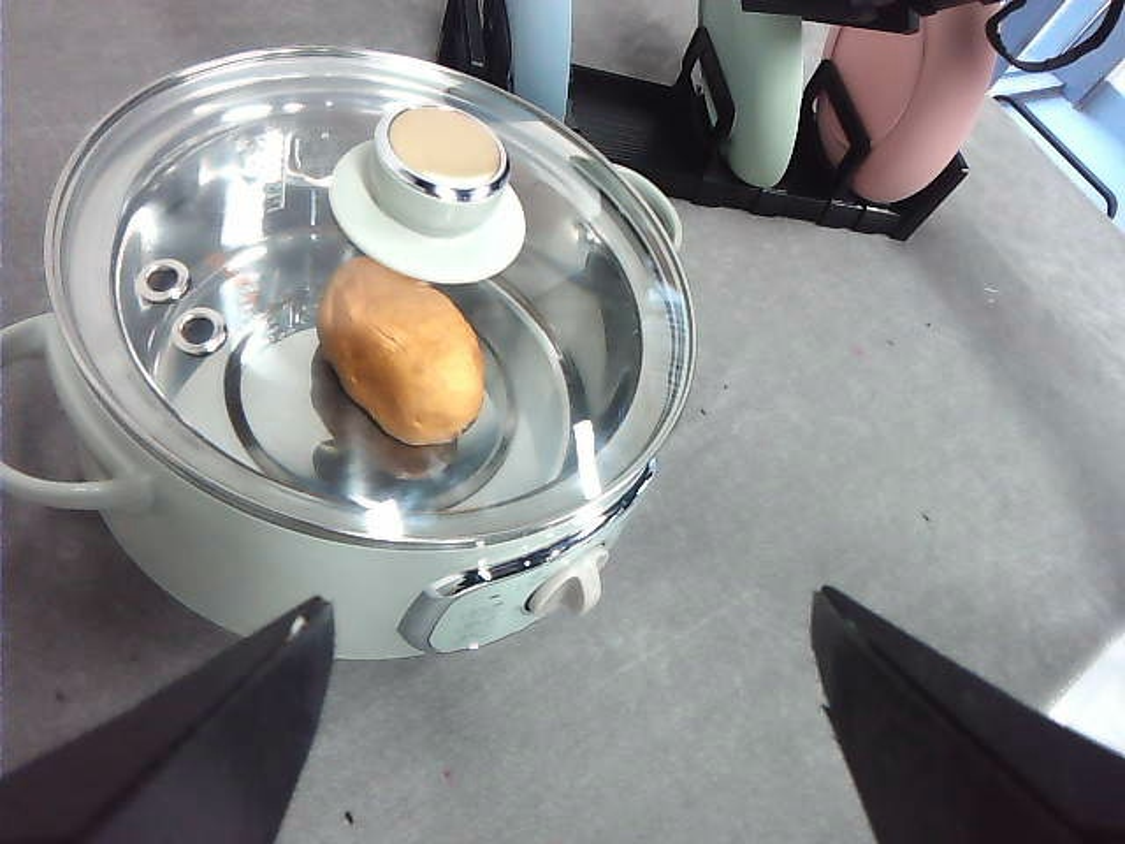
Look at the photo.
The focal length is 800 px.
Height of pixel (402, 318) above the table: 4 inches
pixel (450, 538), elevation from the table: 5 inches
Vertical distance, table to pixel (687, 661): 0 inches
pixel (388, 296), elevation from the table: 4 inches
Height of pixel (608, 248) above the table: 5 inches
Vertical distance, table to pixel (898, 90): 5 inches
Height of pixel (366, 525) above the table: 5 inches
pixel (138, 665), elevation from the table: 0 inches
